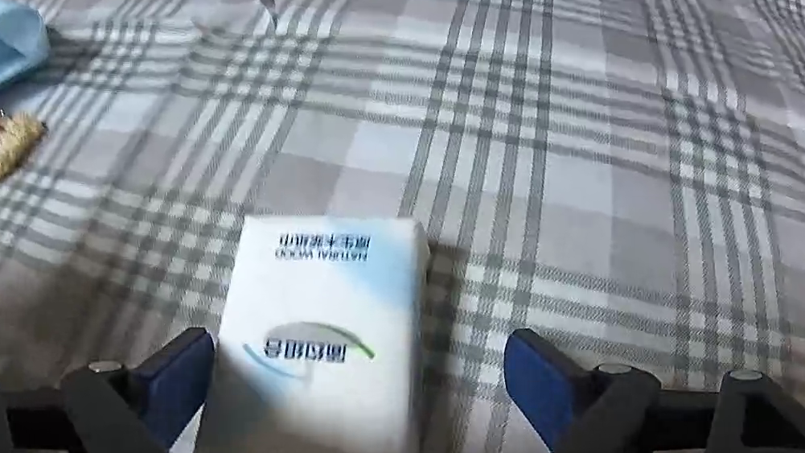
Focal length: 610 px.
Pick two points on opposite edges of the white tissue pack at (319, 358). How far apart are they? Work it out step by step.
Actual size: about 4.5 cm
Edges: (217, 353), (420, 363)
Apparent size = sqrt((420 - 217)^2 + (363 - 353)^2) = 203 px
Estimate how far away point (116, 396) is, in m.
0.081
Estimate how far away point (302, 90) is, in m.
0.241
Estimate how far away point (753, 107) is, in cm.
23.1
